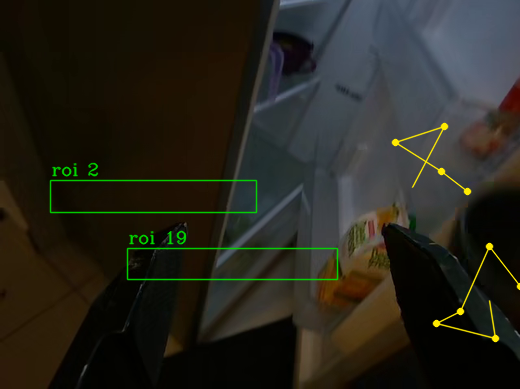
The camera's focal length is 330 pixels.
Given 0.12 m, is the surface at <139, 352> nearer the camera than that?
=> Yes
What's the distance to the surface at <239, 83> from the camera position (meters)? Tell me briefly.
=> The z-distance from the camera to the surface at <239, 83> is 0.26 m.
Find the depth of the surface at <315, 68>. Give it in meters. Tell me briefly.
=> The camera is separated from the surface at <315, 68> by 0.71 m.
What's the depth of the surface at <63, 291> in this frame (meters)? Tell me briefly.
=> In this image, the depth of the surface at <63, 291> is roughly 0.79 m.
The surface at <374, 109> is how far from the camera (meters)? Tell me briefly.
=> In camera coordinates, the surface at <374, 109> has a depth of 0.68 m.
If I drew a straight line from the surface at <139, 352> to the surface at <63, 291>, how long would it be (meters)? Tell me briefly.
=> Measured point to point, the surface at <139, 352> and the surface at <63, 291> are 0.88 m apart.
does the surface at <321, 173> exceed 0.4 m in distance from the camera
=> Yes
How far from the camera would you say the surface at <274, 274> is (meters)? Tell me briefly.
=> The z-distance from the camera to the surface at <274, 274> is 0.87 m.
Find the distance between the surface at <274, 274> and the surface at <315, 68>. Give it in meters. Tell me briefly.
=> Straight-line distance, the surface at <274, 274> to the surface at <315, 68>: 0.53 m.
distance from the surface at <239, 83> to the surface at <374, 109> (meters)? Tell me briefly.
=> Taking depth into account, the surface at <239, 83> and the surface at <374, 109> are 0.50 m apart.
